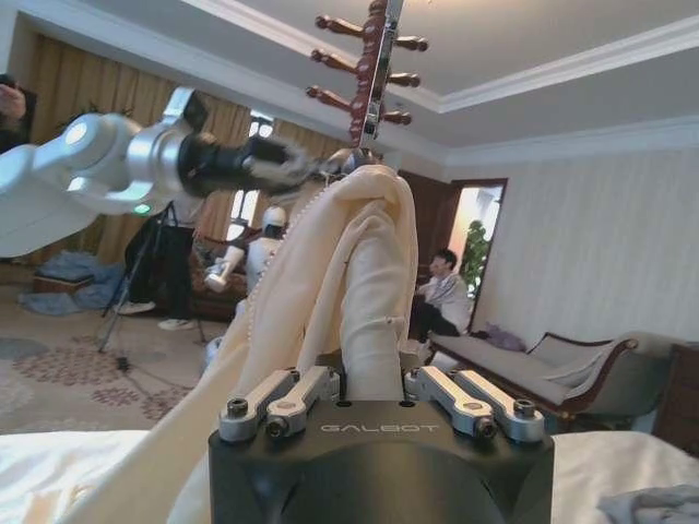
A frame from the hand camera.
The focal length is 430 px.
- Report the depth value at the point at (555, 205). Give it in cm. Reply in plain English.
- The point at (555, 205) lies at roughly 391.9 centimeters from the camera.
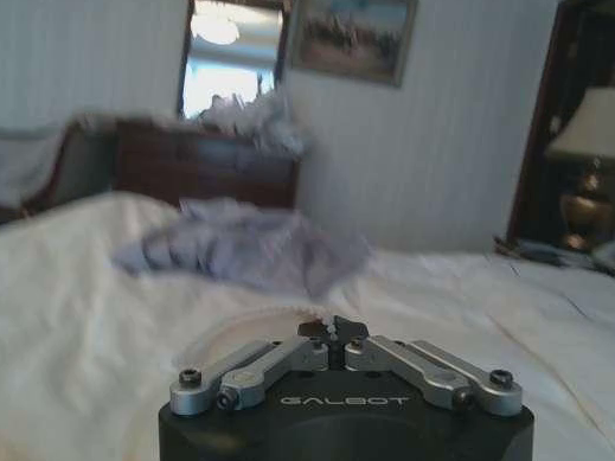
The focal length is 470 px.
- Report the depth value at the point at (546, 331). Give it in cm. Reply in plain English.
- The point at (546, 331) lies at roughly 76.6 centimeters from the camera.
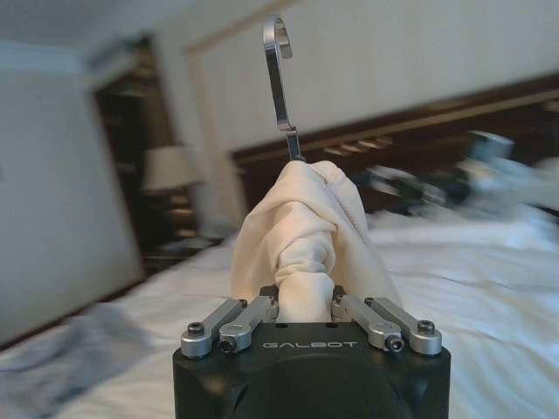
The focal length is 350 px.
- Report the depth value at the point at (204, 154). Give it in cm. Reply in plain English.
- The point at (204, 154) lies at roughly 269.0 centimeters from the camera.
